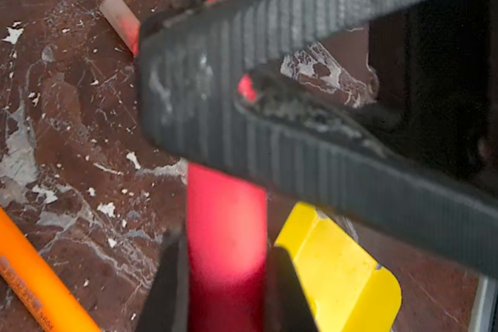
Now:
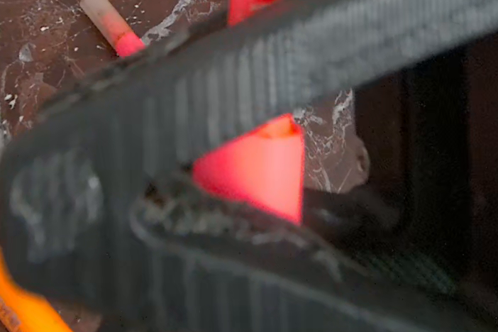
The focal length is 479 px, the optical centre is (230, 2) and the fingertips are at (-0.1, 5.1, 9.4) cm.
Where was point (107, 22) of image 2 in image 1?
[125, 25]
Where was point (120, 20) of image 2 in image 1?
[138, 23]
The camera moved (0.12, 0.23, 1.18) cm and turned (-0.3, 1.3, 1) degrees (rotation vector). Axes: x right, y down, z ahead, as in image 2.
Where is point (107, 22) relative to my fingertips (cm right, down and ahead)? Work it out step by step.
Same point in image 1: (125, 25)
Lens distortion: small
With the camera's turn undone = (125, 25) rotated by (0.3, -1.3, -1) degrees = (114, 25)
Shift in x = 114 - 107 = 7 px, too small to triangulate
Depth by eye ≈ 29.1 cm
Right of the camera = (x - centre x) * depth / focal length = (107 - 230) * 29.1 / 479 = -7.5 cm
Down from the camera = (y - centre y) * depth / focal length = (22 - 2) * 29.1 / 479 = 1.2 cm
Offset = (right, down, depth) - fingertips = (-7.5, 1.2, 29.1) - (-0.1, 5.1, 9.4) = (-7.4, -3.9, 19.7) cm
Between the fingers? no
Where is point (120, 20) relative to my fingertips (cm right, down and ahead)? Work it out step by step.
Same point in image 1: (138, 23)
Lens distortion: small
With the camera's turn undone = (138, 23) rotated by (0.3, -1.3, -1) degrees = (127, 22)
Shift in x = 127 - 120 = 7 px, too small to triangulate
Depth by eye ≈ 29.4 cm
Right of the camera = (x - centre x) * depth / focal length = (120 - 230) * 29.4 / 479 = -6.8 cm
Down from the camera = (y - centre y) * depth / focal length = (20 - 2) * 29.4 / 479 = 1.1 cm
Offset = (right, down, depth) - fingertips = (-6.8, 1.1, 29.4) - (-0.1, 5.1, 9.4) = (-6.7, -4.0, 20.0) cm
Between the fingers? no
